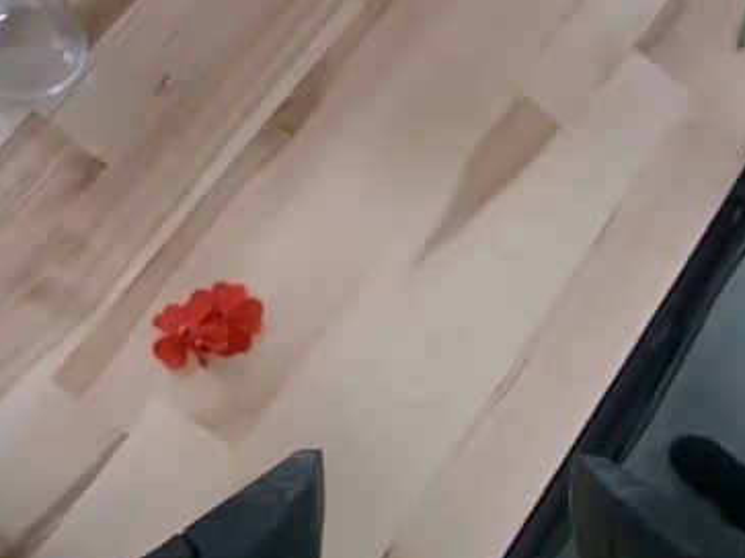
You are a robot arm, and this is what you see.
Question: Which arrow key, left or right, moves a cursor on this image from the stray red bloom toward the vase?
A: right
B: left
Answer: B

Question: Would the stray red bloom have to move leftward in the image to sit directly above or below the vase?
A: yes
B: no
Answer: A

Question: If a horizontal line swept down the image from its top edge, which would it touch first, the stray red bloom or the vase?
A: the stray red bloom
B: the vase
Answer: B

